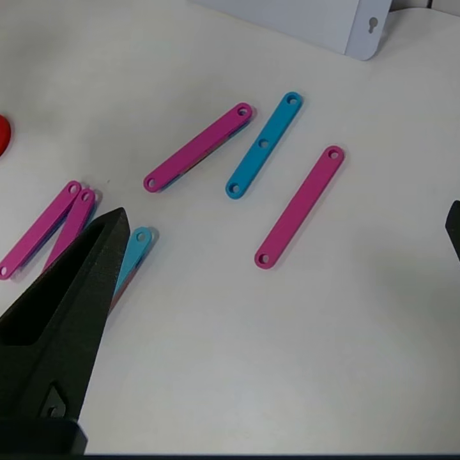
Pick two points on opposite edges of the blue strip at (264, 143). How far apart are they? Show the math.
Actual size: about 12.1 cm
Edges: (229, 197), (298, 93)
Apparent size = sqrt((298 - 229)^2 + (197 - 93)^2) = 125 px
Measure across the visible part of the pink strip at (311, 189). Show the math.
Actual size: about 13.0 cm
Edges: (260, 266), (339, 147)
Apparent size = sqrt((339 - 260)^2 + (266 - 147)^2) = 143 px
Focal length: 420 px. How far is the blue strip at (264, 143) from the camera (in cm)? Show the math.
Depth = focal length * actual size / apparent size = 420 * 12.1 / 125 = 40.7 cm
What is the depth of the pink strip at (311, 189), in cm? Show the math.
Depth = focal length * actual size / apparent size = 420 * 13.0 / 143 = 38.2 cm
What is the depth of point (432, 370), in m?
0.317
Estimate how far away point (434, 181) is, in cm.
35.3
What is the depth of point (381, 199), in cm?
36.1
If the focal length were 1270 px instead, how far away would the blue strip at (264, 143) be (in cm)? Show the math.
Depth = focal length * actual size / apparent size = 1270 * 12.1 / 125 = 122.9 cm
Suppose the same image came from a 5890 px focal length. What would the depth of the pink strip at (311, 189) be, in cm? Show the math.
Depth = focal length * actual size / apparent size = 5890 * 13.0 / 143 = 535.5 cm
